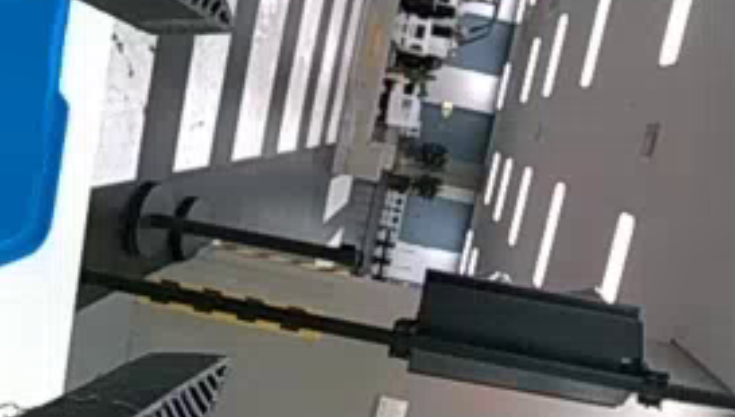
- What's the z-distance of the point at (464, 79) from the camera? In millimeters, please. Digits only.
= 10951
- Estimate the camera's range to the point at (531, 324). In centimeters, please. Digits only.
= 178.3
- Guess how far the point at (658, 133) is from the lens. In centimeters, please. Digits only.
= 409.8
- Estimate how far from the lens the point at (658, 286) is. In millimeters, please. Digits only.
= 3560
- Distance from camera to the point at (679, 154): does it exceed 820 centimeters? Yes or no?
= No
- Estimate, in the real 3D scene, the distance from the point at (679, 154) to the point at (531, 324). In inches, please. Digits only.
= 99.9
